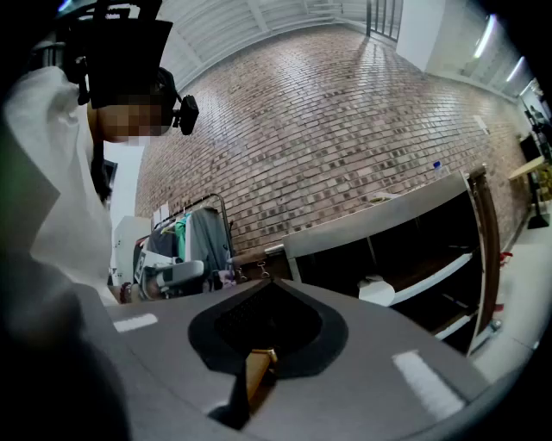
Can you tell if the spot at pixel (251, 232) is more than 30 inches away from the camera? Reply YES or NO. YES
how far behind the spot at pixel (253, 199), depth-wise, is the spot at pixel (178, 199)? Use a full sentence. The additional distance from the camera to the spot at pixel (178, 199), beyond the spot at pixel (253, 199), is 13.2 inches.
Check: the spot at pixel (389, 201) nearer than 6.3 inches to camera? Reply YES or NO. NO
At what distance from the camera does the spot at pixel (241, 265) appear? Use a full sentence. The estimated depth of the spot at pixel (241, 265) from the camera is 18.8 inches.
